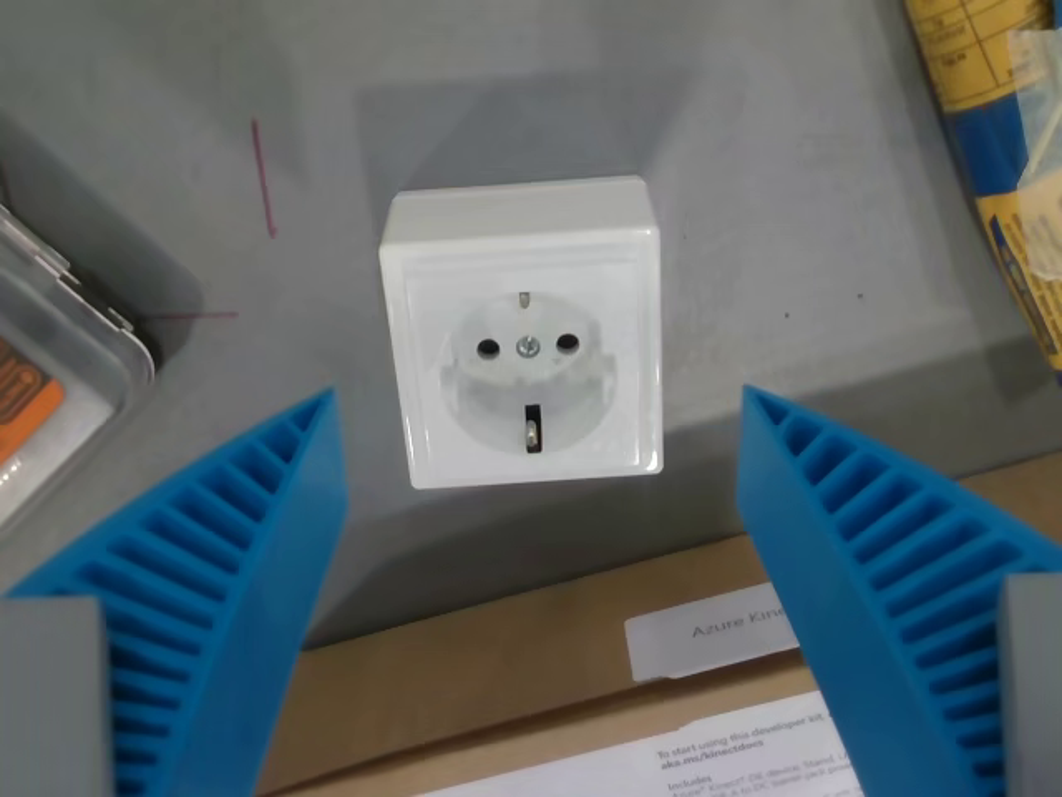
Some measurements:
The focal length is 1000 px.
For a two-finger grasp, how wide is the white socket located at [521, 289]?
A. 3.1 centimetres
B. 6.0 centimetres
B

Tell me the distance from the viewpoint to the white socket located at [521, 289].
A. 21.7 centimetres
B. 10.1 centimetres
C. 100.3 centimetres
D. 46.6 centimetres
A

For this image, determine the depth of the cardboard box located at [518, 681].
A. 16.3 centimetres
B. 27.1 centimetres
B

